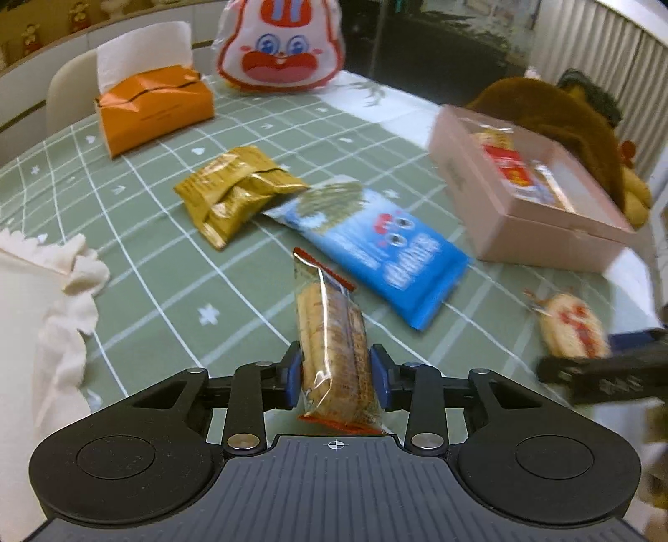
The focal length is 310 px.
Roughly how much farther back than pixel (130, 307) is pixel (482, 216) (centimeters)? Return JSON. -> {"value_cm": 6.4}
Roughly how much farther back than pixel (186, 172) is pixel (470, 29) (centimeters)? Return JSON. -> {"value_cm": 116.2}
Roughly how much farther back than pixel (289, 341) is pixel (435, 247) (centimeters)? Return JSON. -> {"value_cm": 5.2}
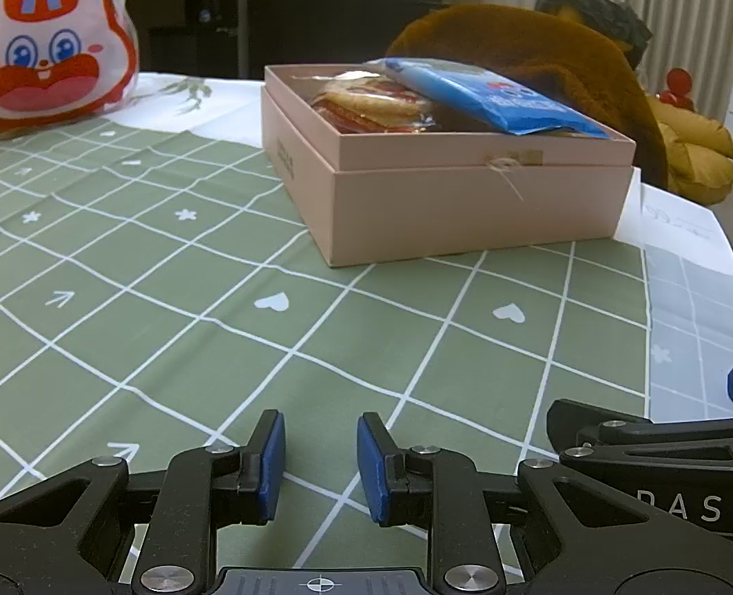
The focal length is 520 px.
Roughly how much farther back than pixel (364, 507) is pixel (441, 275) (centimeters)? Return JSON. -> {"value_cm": 11.1}
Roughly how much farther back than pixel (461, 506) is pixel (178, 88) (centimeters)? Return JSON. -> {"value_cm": 47.6}
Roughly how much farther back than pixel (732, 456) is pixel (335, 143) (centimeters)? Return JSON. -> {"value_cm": 14.1}
